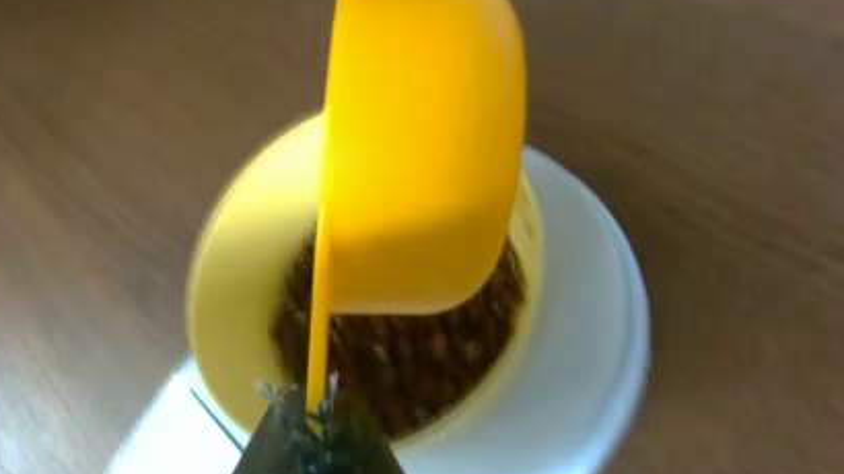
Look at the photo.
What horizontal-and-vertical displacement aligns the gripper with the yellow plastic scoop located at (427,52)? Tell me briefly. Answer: Adjust 17 millimeters to the right and 43 millimeters up.
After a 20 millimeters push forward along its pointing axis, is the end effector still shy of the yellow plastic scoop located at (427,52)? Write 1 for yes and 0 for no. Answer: 1
